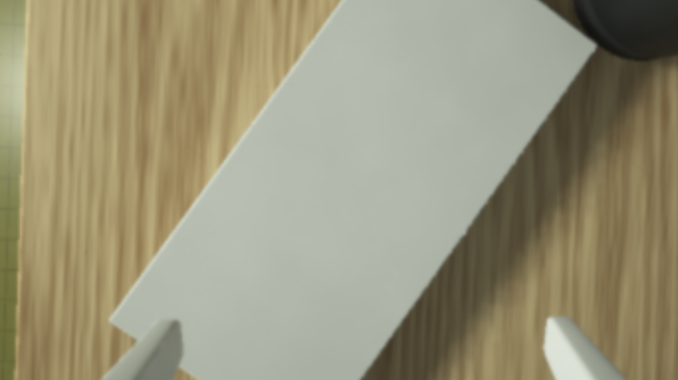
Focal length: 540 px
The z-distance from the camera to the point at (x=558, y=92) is 21.5 centimetres.
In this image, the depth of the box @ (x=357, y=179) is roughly 21.9 centimetres.
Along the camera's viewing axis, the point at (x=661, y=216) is 24.3 centimetres out.
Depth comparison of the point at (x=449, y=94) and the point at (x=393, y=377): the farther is the point at (x=393, y=377).
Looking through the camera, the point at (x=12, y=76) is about 106.6 centimetres away.
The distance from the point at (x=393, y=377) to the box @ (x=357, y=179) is 9.5 centimetres.
